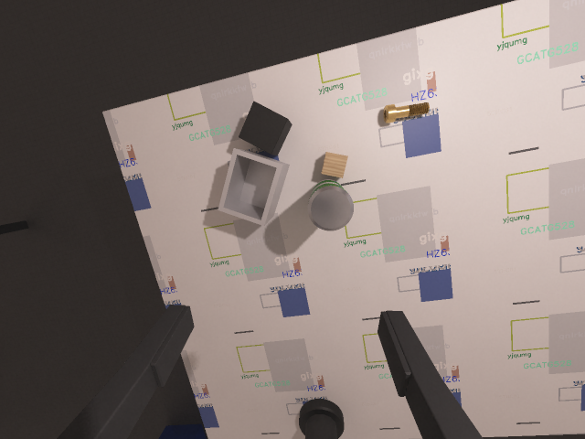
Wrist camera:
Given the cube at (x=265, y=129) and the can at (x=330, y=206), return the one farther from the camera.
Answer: The cube.
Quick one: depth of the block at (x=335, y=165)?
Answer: Approx. 14.6 in.
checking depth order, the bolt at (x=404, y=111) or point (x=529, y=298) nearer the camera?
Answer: The bolt at (x=404, y=111).
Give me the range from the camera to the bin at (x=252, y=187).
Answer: Approx. 16.6 in.
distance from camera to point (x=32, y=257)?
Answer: Approx. 57.9 in.
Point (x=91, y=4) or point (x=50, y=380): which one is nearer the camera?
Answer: Point (x=91, y=4).
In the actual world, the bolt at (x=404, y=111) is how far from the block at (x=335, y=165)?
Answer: Approx. 4.8 in.
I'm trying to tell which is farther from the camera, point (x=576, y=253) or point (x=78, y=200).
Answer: Point (x=78, y=200).
